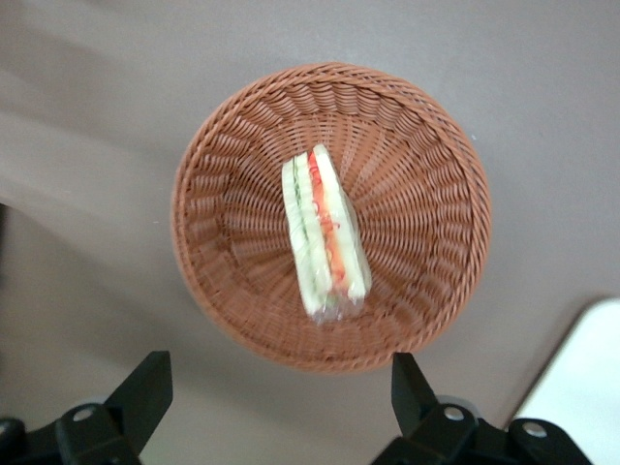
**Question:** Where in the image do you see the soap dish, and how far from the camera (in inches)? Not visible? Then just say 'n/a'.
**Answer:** n/a

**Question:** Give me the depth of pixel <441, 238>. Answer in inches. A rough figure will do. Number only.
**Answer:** 15

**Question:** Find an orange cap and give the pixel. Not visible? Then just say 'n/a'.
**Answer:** n/a

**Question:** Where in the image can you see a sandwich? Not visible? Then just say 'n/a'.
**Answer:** <324, 233>

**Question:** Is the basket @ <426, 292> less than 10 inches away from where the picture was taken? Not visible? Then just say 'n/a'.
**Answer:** No

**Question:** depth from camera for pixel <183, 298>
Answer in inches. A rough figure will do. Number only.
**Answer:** 17

